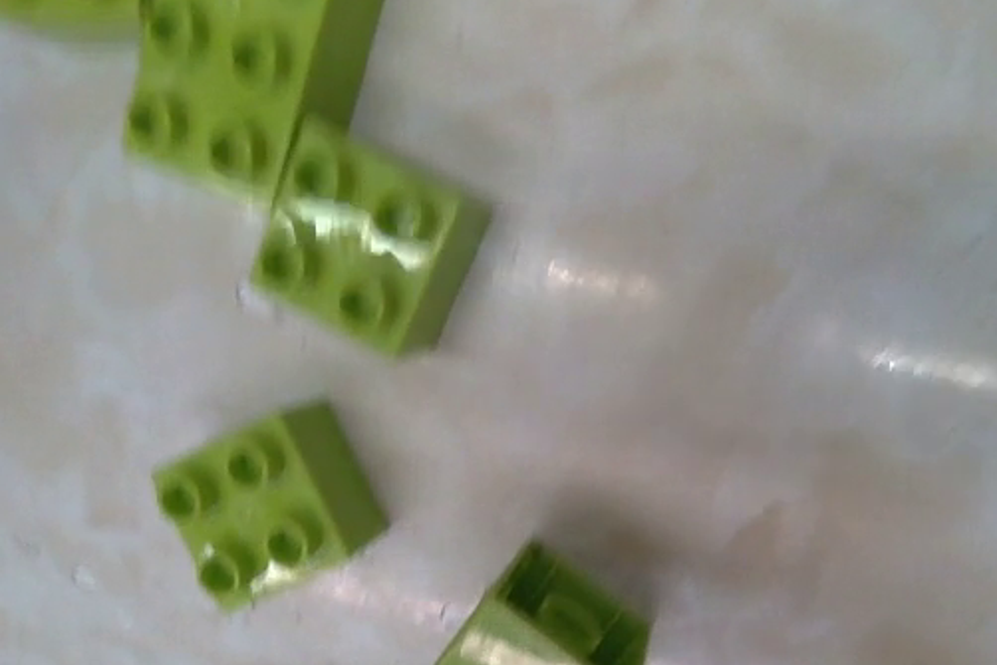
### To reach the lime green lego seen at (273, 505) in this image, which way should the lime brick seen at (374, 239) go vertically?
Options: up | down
down

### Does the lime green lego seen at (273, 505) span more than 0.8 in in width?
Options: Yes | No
Yes

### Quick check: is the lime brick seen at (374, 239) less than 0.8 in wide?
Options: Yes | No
No

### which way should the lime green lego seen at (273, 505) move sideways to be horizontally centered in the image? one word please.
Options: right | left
right

